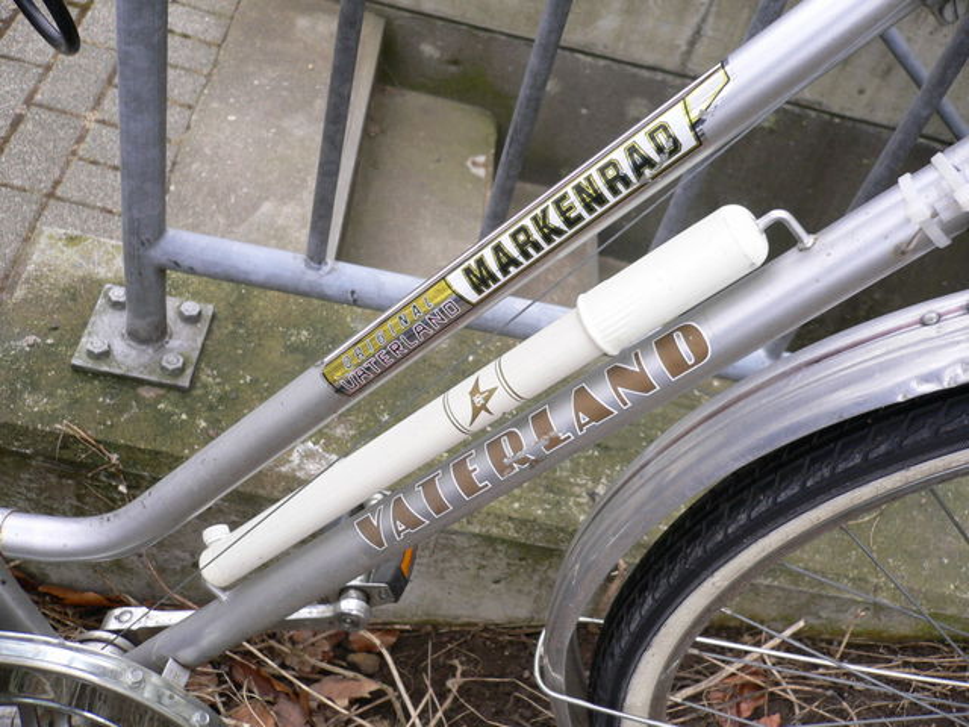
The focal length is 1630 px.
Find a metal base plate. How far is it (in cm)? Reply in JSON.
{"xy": [144, 358], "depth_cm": 139.3}
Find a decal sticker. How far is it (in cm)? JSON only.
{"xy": [529, 238], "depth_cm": 98.9}
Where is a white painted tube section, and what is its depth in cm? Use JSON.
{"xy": [509, 383], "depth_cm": 102.4}
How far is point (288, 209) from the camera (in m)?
1.834
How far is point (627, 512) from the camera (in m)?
1.068
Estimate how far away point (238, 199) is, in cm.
183.4
